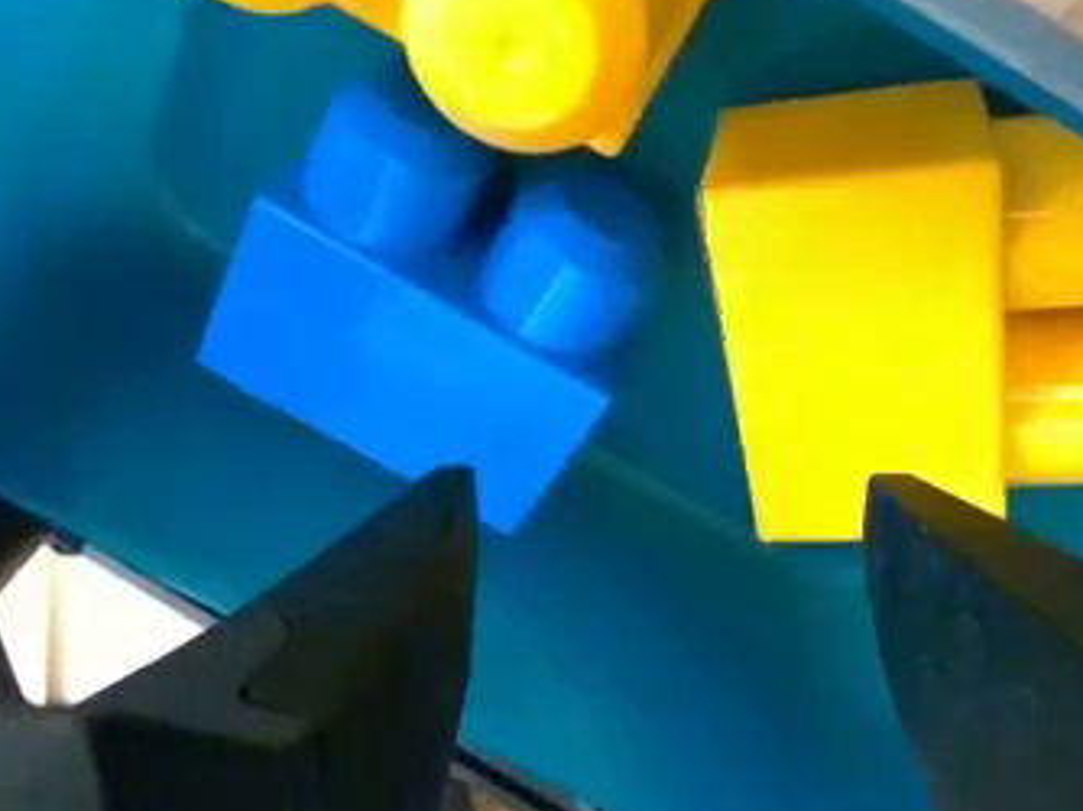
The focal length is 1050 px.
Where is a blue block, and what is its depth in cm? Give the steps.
Location: (361, 348)
Opposite edges: (235, 259), (580, 446)
Size in the image = √((580 - 235)² + (446 - 259)²) = 392 px
Actual size ≈ 6.1 cm
Depth = focal length × actual size / size in the image = 1050 × 6.1 / 392 = 16.3 cm
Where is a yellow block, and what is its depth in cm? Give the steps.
Location: (851, 180)
Opposite edges: (724, 333), (1000, 295)
Size in the image = √((1000 - 724)² + (333 - 295)²) = 279 px
Actual size ≈ 3.6 cm
Depth = focal length × actual size / size in the image = 1050 × 3.6 / 279 = 13.5 cm
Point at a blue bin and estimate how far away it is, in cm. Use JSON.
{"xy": [72, 111], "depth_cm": 17.7}
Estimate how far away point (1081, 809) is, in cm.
6.8
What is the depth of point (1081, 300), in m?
0.145
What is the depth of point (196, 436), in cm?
18.7
